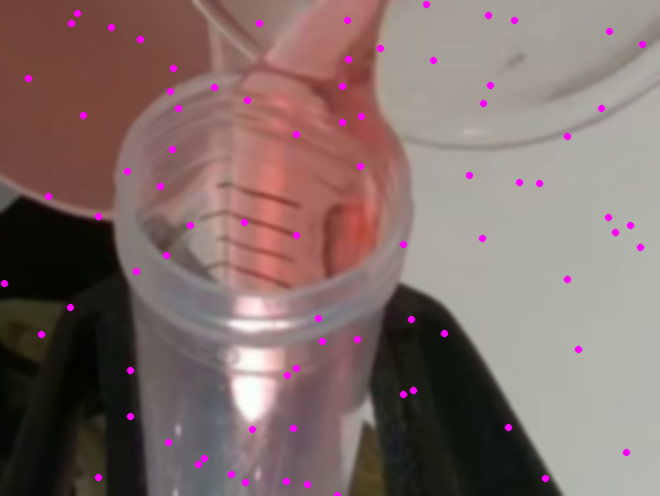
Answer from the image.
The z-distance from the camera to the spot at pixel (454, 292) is 0.33 metres.
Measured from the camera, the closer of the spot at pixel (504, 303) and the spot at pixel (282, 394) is the spot at pixel (282, 394).
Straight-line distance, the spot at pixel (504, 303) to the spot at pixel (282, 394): 0.22 metres.
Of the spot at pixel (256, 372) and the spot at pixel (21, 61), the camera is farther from the spot at pixel (21, 61).
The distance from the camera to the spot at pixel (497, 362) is 0.35 metres.
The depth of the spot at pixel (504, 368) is 0.35 metres.
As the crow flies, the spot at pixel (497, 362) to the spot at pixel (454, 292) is 0.03 metres.
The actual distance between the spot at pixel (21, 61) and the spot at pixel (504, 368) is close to 0.18 metres.
